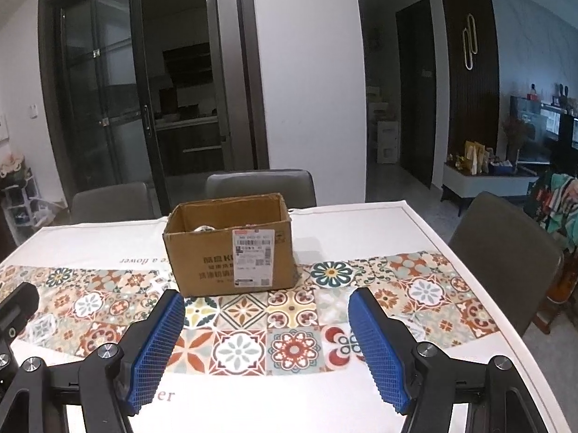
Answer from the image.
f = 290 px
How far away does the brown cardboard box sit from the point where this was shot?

51.6 cm.

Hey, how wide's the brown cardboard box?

22.7 cm.

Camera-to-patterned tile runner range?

45.6 cm.

